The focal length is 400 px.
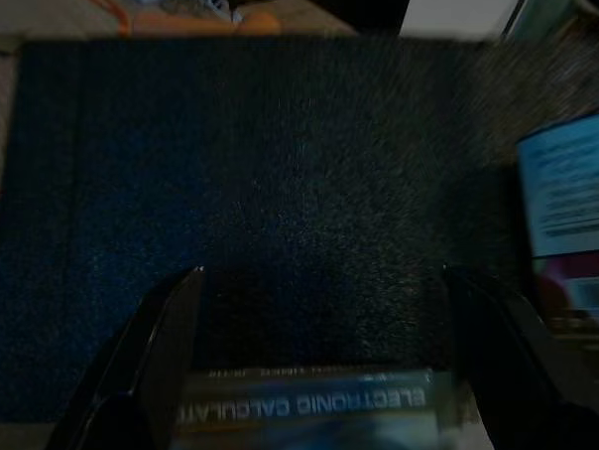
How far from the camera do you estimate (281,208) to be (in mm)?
122

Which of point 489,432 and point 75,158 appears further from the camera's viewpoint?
point 75,158

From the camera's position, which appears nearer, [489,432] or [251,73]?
[489,432]

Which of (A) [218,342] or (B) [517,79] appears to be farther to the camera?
(B) [517,79]

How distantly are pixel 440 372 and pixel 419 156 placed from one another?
65 millimetres

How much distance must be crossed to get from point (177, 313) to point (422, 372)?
2.71 inches

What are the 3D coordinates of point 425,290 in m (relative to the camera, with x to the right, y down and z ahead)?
(0.037, 0.019, 0.115)

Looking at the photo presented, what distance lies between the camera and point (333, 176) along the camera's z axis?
0.124 meters

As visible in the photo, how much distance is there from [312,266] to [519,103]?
9.3 centimetres

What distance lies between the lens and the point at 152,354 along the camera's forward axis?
71 mm

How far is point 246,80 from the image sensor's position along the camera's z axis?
12.4cm

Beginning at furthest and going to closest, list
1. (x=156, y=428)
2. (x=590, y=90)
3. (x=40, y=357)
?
(x=590, y=90) > (x=40, y=357) > (x=156, y=428)

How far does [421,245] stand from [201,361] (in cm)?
7.2

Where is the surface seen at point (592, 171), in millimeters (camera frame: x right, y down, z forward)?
(79, -14, 107)

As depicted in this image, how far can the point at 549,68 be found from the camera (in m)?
0.140

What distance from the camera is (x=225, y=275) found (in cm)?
11.5

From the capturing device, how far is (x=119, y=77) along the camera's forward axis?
0.118 meters

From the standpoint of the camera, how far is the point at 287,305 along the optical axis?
11.5 centimetres

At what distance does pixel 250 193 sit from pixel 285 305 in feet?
0.116

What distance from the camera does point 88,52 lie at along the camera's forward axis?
0.122 meters

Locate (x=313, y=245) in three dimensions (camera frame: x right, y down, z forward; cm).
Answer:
(0.4, 0.6, 11.9)

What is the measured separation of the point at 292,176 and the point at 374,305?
0.153 feet

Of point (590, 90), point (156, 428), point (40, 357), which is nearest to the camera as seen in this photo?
point (156, 428)
